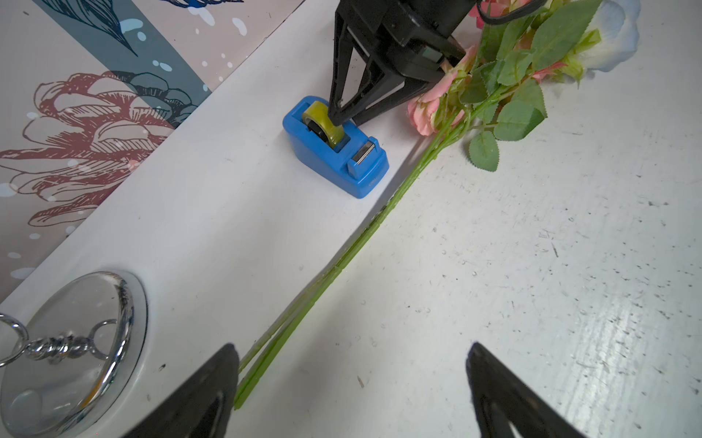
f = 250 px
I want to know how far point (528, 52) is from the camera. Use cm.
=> Close to 21.7 cm.
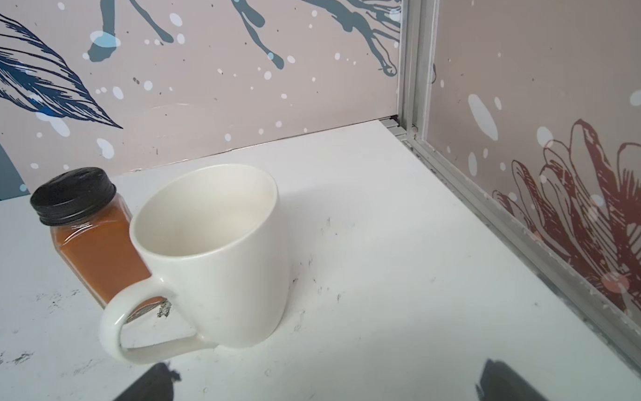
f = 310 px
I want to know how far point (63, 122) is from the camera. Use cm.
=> Close to 42.3 cm.
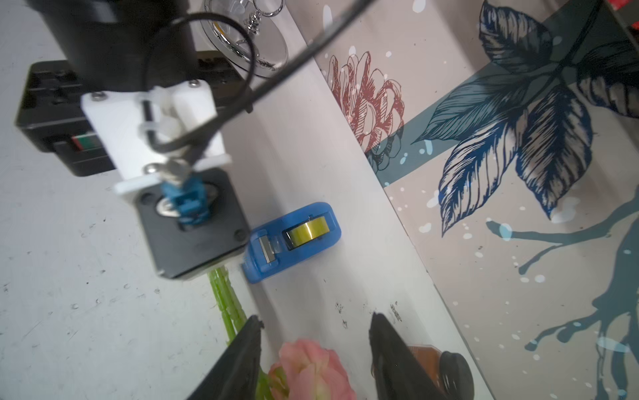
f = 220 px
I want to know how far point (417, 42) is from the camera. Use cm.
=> Close to 41.2 cm.
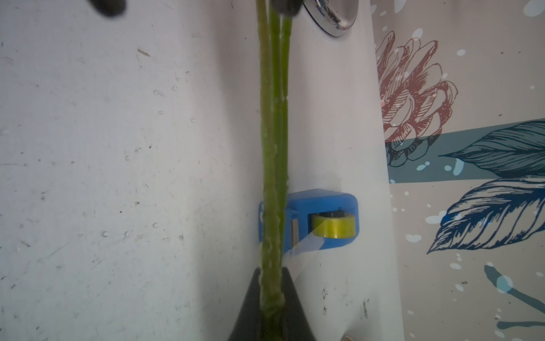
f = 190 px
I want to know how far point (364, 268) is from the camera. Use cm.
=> Close to 32.7 cm.
